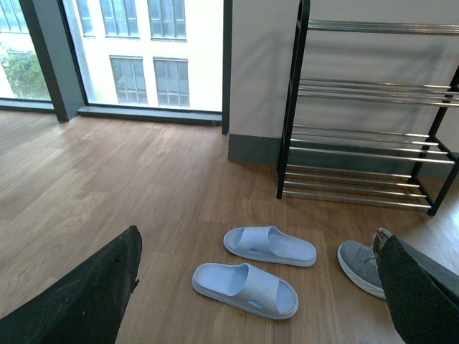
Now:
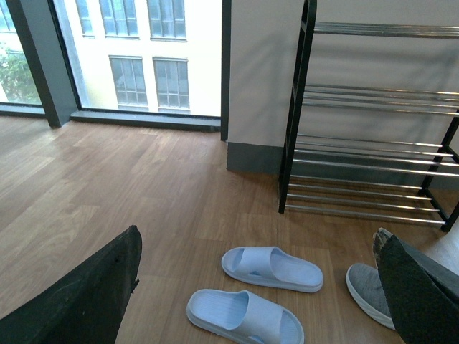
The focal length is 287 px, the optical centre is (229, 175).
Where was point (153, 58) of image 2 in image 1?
[154, 58]
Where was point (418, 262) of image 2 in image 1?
on the gripper
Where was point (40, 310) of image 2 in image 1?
on the gripper
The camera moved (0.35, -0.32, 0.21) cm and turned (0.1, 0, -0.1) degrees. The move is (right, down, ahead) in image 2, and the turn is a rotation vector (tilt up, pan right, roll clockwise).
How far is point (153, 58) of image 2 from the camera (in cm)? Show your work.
Match in image 1: (154, 58)
Lens distortion: small
Corrected for the turn = (154, 58) rotated by (-0.1, 0, 0.1) degrees = (154, 58)
Shift in x = 154 - 153 = 1 px, too small to triangulate
Depth by eye ≈ 154.3 cm
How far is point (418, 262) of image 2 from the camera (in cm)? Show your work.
Match in image 1: it moves with the camera, so can't triangulate
Depth by eye ≈ 7.7 cm
